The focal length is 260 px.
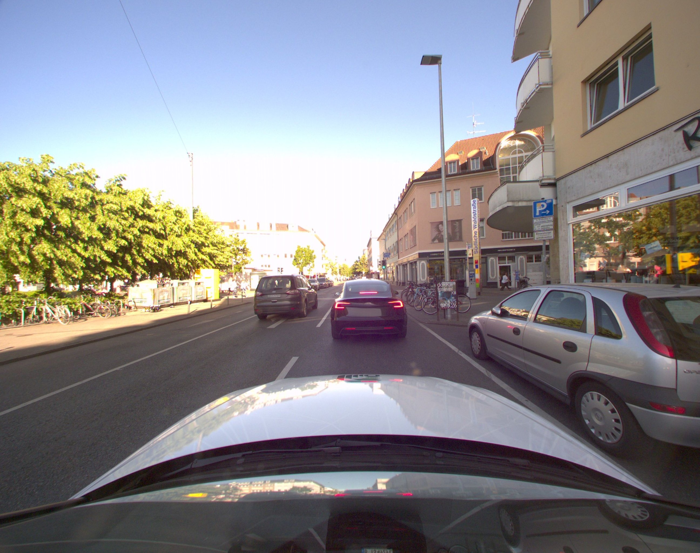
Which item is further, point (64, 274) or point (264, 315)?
point (64, 274)

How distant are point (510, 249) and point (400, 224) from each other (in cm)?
1657

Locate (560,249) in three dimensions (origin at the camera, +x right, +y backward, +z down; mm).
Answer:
(6658, -8485, -806)

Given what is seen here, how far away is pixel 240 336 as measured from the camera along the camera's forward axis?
703cm

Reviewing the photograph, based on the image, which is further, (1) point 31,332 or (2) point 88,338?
(1) point 31,332

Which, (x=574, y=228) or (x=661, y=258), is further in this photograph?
(x=574, y=228)

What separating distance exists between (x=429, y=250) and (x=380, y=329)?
74.2 feet

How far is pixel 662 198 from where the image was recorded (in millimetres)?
5638

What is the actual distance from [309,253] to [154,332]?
4575cm

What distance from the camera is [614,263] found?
23.8ft

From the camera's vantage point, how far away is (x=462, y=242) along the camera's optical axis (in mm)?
25828

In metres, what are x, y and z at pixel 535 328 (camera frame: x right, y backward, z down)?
(2.16, -3.13, 0.63)

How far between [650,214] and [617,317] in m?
13.7

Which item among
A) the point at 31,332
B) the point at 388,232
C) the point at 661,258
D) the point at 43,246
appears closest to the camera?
the point at 661,258

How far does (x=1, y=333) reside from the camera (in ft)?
28.4

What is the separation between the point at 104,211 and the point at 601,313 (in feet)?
58.5

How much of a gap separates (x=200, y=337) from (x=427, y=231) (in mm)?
23852

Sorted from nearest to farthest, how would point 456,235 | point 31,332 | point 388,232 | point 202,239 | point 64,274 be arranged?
point 31,332
point 64,274
point 202,239
point 456,235
point 388,232

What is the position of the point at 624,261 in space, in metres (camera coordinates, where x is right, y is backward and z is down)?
(6.82, -6.62, -0.33)

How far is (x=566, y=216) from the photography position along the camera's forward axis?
8216mm

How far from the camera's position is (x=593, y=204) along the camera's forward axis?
828cm

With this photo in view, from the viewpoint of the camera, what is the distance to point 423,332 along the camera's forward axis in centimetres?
696

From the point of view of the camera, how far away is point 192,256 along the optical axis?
1733 cm
